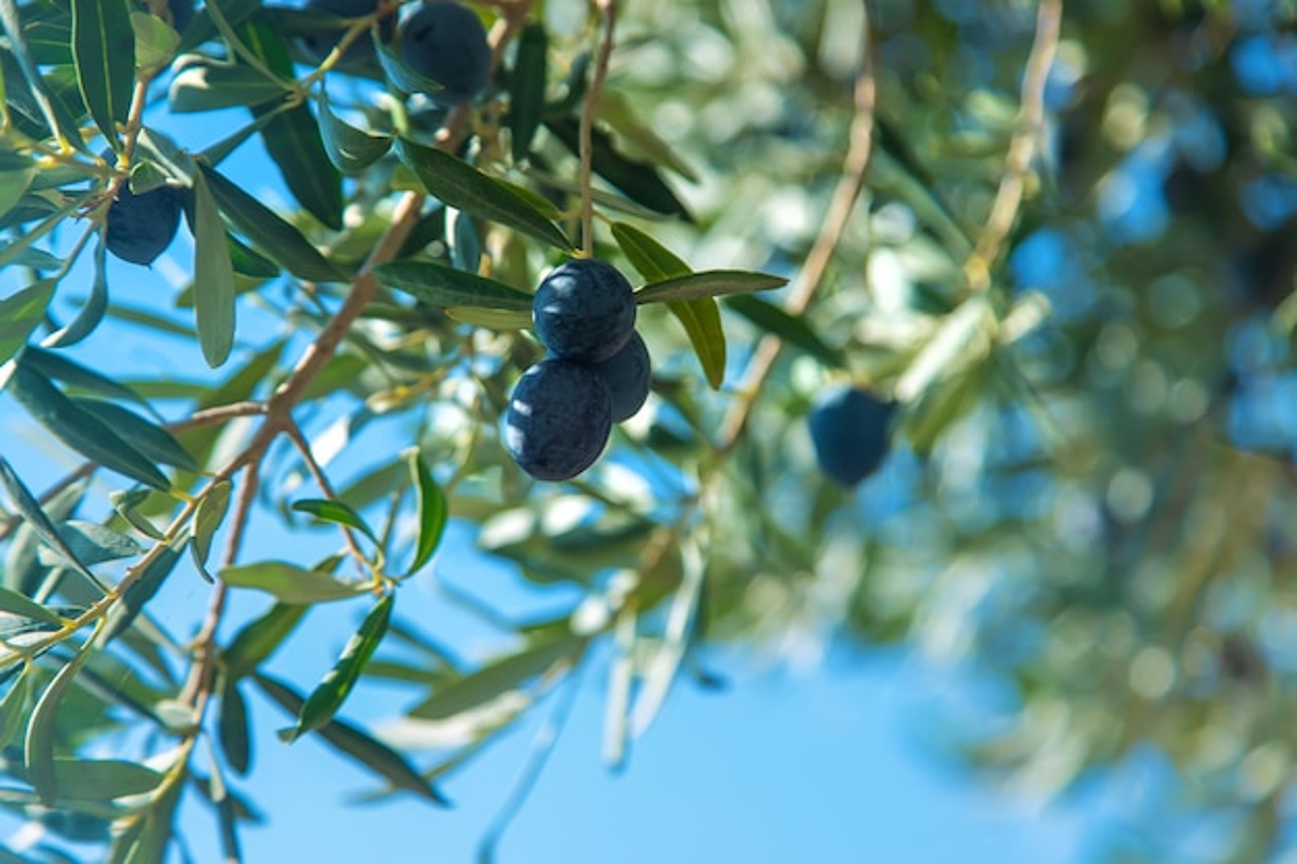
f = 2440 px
**Question:** Which is the more distant of the green leaf located at <297, 135> and the olive twig located at <817, 249>? Return JSON.
**Answer:** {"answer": "olive twig"}

**Question:** Now determine: the dark purple olive located at <558, 419> or the point at <264, 637>, which is farther from the camera? Return JSON.
**Answer:** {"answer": "point at <264, 637>"}

**Question:** Checking: how far is the olive cluster located at <577, 371> from my camera right now? Answer in centimeters. A rough figure will do. Return JSON.
**Answer:** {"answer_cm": 37}

**Question:** need distance the dark purple olive located at <558, 419> to the olive twig located at <817, 249>
Answer in centimeters. A rough figure will do. Return JSON.
**Answer:** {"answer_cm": 16}

**Question:** Estimate the camera's range to the point at <1099, 36>. Answer in centimeters. A rough figure will do. Return JSON.
**Answer:** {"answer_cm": 64}

**Question:** If I'm looking through this camera, how far away is the point at <270, 42>? Answer in centimeters. A rough figure will do. Return JSON.
**Answer:** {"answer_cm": 41}

**Question:** Give the 3D distance separating the green leaf located at <297, 135> and the olive cluster located at <577, 371>. Answer in centimeters. A rough figure will do. Return JSON.
**Answer:** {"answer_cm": 8}

**Question:** Give me the depth of the point at <570, 645>. Answer in centimeters. A rough figure will do. Return JSON.
**Answer:** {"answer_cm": 53}

